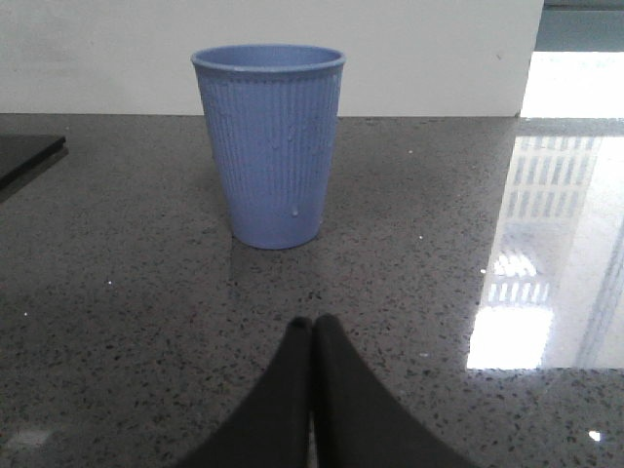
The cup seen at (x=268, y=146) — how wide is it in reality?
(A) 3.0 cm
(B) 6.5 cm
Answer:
B
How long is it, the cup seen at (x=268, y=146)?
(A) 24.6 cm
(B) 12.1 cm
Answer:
B
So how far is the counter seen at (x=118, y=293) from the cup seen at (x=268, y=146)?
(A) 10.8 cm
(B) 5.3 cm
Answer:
A
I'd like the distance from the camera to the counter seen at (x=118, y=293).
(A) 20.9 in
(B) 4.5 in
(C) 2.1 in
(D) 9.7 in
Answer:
D
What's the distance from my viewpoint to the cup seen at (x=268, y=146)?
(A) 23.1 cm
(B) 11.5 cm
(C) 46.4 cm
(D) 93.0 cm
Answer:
A
